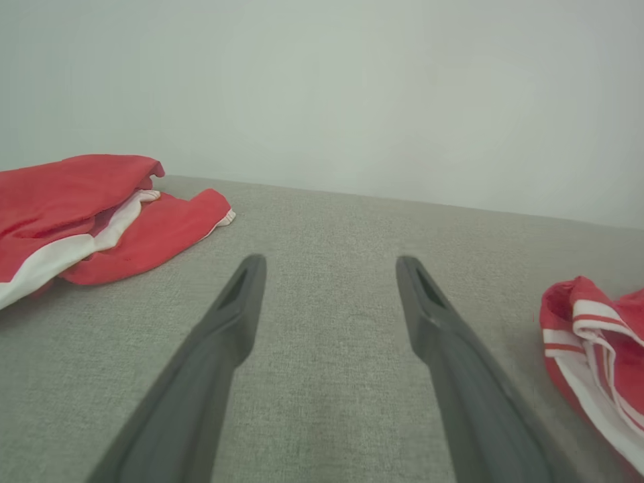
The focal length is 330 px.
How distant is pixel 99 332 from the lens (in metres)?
0.203

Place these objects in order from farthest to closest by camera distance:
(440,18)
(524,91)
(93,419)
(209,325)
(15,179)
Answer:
1. (524,91)
2. (440,18)
3. (15,179)
4. (93,419)
5. (209,325)

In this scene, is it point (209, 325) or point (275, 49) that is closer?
point (209, 325)

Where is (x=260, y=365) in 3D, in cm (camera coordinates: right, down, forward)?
(-3.8, 7.6, 19.5)

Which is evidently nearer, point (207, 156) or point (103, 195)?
point (103, 195)

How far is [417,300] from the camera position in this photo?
3.43 inches

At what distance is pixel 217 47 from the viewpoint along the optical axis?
0.514 metres

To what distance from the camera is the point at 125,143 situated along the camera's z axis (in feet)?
1.896

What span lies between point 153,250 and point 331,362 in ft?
0.573

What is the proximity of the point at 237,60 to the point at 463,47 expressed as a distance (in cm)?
36.3

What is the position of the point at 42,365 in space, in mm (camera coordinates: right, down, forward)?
(-166, 74, 181)

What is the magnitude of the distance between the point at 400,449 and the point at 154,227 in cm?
26.4

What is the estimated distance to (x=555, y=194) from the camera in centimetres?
64.6

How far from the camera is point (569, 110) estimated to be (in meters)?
0.569

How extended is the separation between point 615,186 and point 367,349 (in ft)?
2.400

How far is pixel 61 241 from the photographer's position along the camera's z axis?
22.1 centimetres

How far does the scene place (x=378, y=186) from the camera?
630mm

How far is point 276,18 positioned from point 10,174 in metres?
0.416

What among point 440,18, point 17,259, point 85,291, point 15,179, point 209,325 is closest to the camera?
point 209,325

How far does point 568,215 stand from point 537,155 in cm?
16.6

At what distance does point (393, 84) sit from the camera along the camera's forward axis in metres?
0.545

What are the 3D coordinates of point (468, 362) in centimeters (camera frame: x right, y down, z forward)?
(3.2, 2.6, 6.9)

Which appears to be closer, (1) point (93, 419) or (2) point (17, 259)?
(1) point (93, 419)
